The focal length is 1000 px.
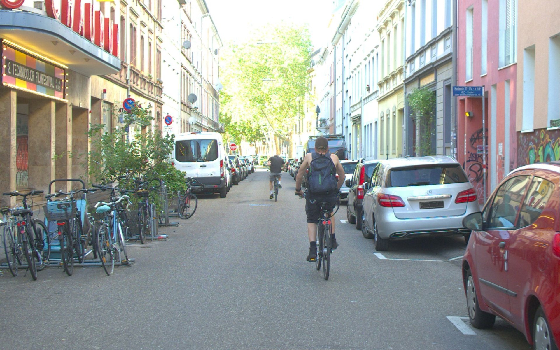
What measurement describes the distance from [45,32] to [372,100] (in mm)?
41184

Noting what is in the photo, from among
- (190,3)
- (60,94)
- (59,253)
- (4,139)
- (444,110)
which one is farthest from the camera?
(190,3)

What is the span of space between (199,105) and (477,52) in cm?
4778

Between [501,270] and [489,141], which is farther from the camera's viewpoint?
[489,141]

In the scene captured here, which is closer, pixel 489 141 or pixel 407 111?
pixel 489 141

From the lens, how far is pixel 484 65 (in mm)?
27796

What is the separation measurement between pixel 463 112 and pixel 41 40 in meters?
13.2

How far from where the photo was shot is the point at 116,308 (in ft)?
33.5

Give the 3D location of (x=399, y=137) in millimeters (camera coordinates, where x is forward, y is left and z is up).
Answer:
(47992, -5834, 1613)

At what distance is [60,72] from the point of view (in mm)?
27507

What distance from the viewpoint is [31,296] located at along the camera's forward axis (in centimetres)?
1121

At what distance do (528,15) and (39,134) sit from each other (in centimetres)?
1358

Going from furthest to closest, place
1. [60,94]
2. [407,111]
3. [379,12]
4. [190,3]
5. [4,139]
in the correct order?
[190,3]
[379,12]
[407,111]
[60,94]
[4,139]

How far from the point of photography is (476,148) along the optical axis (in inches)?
1142

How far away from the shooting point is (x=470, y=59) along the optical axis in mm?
29785

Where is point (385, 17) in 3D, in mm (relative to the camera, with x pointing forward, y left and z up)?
(54686, -5866, 8344)

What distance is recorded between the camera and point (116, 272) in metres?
13.2

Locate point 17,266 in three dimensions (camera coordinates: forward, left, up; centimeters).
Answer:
(1307, 341, -123)

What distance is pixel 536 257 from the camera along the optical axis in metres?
6.89

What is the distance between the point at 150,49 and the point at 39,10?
26.5m

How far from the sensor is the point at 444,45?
34.4 metres

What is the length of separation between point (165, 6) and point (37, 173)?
22897 millimetres

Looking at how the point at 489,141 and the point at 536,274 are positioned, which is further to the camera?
the point at 489,141
